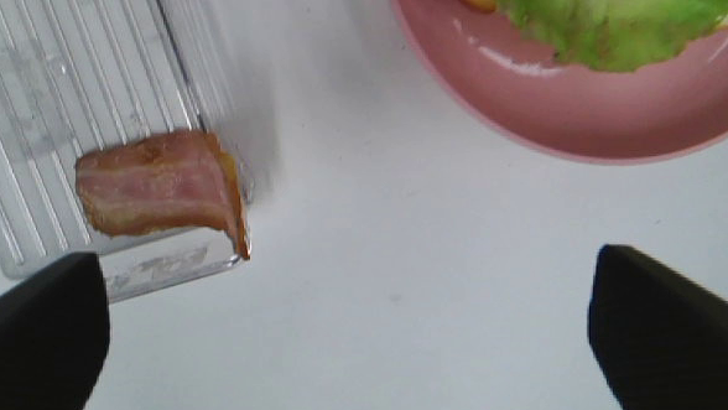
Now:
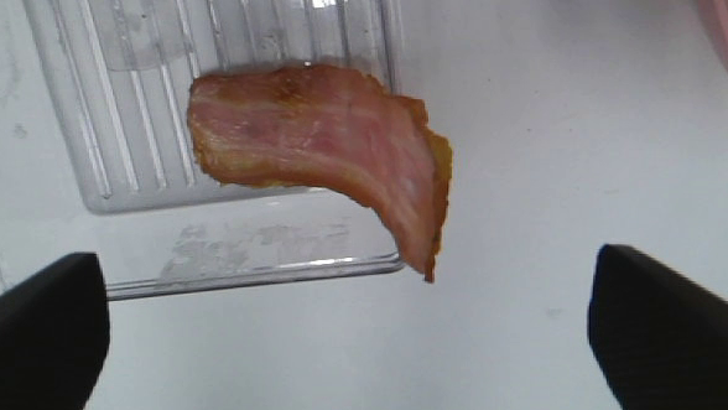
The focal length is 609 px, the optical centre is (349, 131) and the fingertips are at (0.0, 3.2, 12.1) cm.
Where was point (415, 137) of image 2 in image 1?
[214, 157]
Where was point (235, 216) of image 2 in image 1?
[123, 258]
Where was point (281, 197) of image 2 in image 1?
[159, 240]
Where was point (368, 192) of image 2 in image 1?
[220, 220]
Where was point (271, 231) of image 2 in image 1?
[150, 262]
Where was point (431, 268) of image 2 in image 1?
[244, 247]
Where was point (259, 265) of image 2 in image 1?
[137, 284]
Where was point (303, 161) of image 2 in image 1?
[172, 207]
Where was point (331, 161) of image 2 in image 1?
[192, 203]
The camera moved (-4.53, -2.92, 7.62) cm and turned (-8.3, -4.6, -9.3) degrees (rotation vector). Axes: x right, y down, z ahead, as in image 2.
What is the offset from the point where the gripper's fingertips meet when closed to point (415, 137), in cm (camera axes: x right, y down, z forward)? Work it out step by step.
Same point in image 1: (214, 157)
Lens distortion: small
Without the rotation = (214, 157) rotated by (8.3, 4.6, 9.3) degrees = (268, 51)
Parallax in x = 268 - 415 = -147 px
Pixels from centre = 268 - 349 = -81 px
Depth = (focal length × move right - pixels from centre × move ahead) / parallax = (609 × (-4.53) - (-81) × 7.62) / (-147) = (-2758.77 - (-617.22)) / (-147) = -2141.55 / (-147) = 14.6 cm
Right of the camera = (x - centre x) × depth / focal length = (415 - 349) × 14.6 / 609 = 1.6 cm
Down from the camera = (y - centre y) × depth / focal length = (137 - 131) × 14.6 / 609 = 0.1 cm
From the fingertips = (right, down, depth) - fingertips = (1.6, 0.1, 14.6) - (0.0, 3.2, 12.1) = (1.6, -3.1, 2.5) cm
Between the fingers? no
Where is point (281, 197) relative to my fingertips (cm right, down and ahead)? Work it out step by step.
Same point in image 1: (159, 240)
Lens distortion: small
Without the rotation = (159, 240) rotated by (8.3, 4.6, 9.3) degrees = (206, 123)
Parallax in x = 206 - 281 = -75 px
Pixels from centre = 206 - 349 = -143 px
Depth = (focal length × move right - pixels from centre × move ahead) / parallax = (609 × (-4.53) - (-143) × 7.62) / (-75) = (-2758.77 - (-1089.66)) / (-75) = -1669.11 / (-75) = 22.3 cm
Right of the camera = (x - centre x) × depth / focal length = (281 - 349) × 22.3 / 609 = -2.5 cm
Down from the camera = (y - centre y) × depth / focal length = (197 - 131) × 22.3 / 609 = 2.4 cm
From the fingertips = (right, down, depth) - fingertips = (-2.5, 2.4, 22.3) - (0.0, 3.2, 12.1) = (-2.5, -0.8, 10.2) cm
Between the fingers? no
